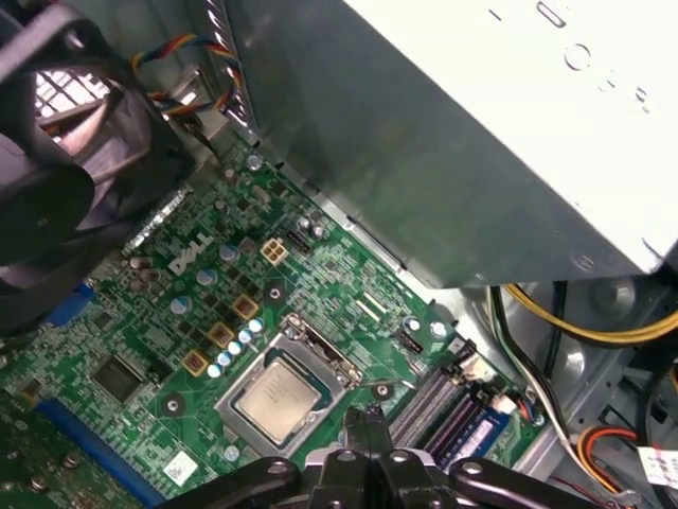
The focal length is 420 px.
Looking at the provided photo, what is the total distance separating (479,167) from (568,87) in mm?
24

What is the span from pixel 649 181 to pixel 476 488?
3.08 inches

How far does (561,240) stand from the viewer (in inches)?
3.93

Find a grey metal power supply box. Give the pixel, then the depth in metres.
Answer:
(476,138), 0.092 metres

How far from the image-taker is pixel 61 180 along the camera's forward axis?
11.4 centimetres

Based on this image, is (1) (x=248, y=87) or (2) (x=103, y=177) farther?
(1) (x=248, y=87)

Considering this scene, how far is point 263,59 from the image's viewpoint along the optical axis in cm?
14.5

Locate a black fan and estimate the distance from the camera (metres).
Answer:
(64, 160), 0.114 metres

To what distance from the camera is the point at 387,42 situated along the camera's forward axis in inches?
3.46

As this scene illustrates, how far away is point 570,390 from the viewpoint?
0.239 m

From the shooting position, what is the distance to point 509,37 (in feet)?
0.292

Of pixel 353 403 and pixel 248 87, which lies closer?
pixel 248 87

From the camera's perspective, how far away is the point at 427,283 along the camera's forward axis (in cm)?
22.7

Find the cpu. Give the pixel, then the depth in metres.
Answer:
[278, 398], 0.209 metres

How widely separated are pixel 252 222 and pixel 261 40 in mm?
105

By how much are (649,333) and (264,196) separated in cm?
18.8

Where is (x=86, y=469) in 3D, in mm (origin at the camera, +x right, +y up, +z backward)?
(-112, -93, -183)

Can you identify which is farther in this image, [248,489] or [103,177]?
[103,177]

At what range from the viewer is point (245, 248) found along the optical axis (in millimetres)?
217

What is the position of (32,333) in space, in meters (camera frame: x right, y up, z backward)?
(-0.149, -0.036, -0.201)
